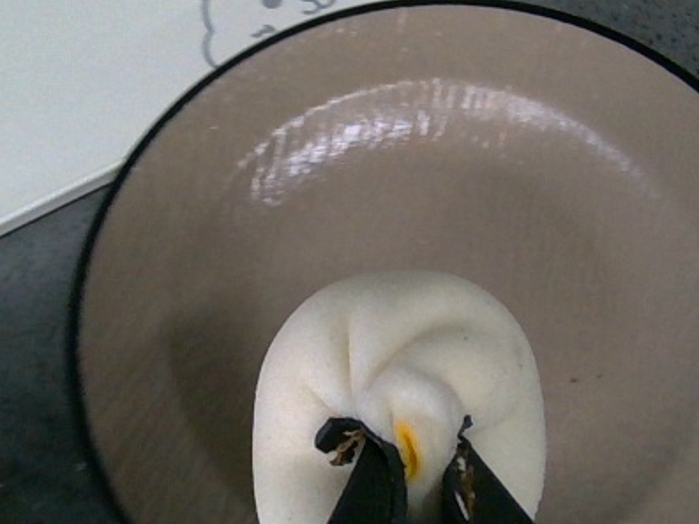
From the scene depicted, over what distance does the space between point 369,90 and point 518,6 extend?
55mm

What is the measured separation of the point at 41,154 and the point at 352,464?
247 mm

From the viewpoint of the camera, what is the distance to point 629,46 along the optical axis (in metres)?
0.229

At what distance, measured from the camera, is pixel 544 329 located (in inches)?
8.64

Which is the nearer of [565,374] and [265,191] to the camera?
[565,374]

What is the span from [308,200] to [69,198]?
0.100m

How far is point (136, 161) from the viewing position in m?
0.228

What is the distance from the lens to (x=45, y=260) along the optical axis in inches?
10.52

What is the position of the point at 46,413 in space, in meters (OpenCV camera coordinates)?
(-0.105, 0.052, 0.239)

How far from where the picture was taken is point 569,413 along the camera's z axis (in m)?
0.206

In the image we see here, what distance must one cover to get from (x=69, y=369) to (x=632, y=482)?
0.159 m

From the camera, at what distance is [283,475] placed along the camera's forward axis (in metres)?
0.099

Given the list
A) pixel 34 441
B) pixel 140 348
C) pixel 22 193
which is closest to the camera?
pixel 140 348

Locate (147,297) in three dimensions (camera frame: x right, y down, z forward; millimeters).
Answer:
(-62, 11, 214)

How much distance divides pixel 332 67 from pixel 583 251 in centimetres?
10.3

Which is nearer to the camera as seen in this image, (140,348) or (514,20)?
(140,348)

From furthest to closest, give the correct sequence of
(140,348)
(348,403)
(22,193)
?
(22,193) > (140,348) > (348,403)

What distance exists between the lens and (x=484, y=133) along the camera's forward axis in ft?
0.792

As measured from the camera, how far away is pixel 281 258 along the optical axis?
0.238m

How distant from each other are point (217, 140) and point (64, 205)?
0.275 ft

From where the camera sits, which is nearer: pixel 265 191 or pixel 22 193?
pixel 265 191

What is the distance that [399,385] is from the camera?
0.092 metres

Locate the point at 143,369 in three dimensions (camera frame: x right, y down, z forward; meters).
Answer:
(-0.060, 0.032, 0.204)
